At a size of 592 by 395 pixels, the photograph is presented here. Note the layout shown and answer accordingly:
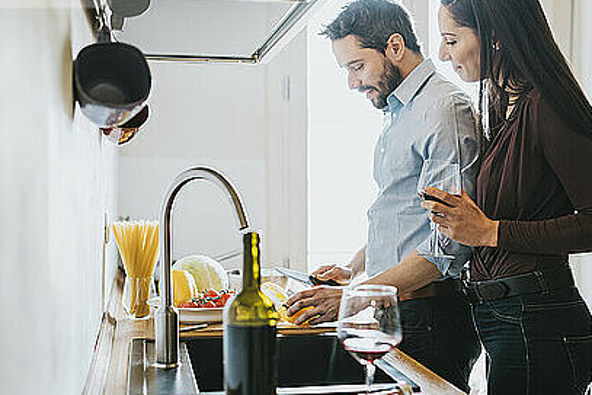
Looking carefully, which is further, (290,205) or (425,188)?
(290,205)

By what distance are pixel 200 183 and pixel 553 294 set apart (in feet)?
6.18

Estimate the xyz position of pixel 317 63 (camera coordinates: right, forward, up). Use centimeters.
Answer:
(9, 360, 55)

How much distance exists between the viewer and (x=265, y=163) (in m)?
3.53

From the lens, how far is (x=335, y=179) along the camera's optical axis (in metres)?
3.60

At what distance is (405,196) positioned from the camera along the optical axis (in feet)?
6.94

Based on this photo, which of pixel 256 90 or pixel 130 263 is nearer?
pixel 130 263

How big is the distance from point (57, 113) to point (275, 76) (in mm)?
2486

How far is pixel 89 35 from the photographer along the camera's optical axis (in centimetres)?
157

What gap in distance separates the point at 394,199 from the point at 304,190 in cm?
142

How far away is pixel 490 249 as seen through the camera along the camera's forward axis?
1.89 m

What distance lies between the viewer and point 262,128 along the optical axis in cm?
353

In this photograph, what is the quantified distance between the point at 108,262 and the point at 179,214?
113 cm

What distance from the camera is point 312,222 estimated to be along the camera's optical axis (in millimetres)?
3583

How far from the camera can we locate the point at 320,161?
3.60 meters

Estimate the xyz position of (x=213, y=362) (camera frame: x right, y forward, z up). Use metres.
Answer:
(-0.18, 1.91, -0.36)

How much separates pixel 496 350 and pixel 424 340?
0.74 ft

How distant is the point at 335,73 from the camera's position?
3.60 metres

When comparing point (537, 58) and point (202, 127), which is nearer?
point (537, 58)

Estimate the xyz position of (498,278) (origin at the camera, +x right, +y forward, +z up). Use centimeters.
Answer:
(43, 186, -17)

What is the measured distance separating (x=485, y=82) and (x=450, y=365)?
2.19 feet

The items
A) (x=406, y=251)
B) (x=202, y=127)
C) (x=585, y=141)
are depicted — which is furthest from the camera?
(x=202, y=127)

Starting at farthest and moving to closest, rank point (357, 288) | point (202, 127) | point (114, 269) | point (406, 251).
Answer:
point (202, 127) → point (114, 269) → point (406, 251) → point (357, 288)
